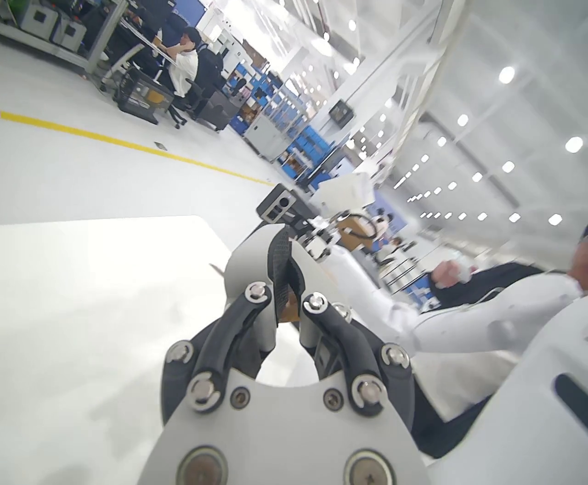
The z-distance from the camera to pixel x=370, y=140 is 826 centimeters.
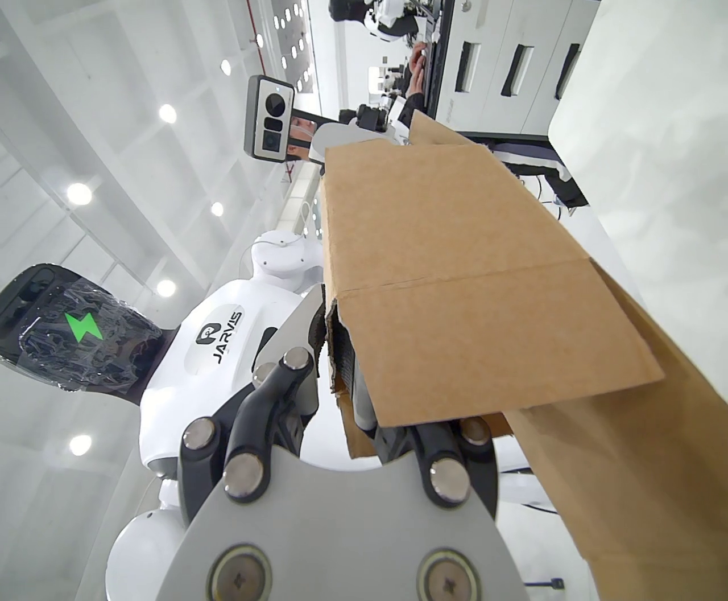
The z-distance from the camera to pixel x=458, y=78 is 71 centimeters.
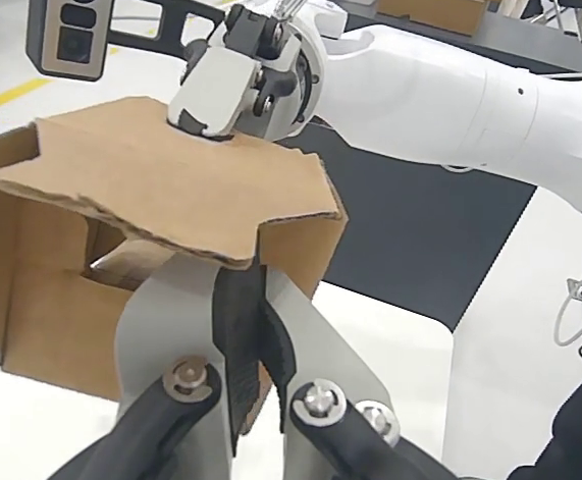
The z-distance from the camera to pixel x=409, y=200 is 120 centimeters.
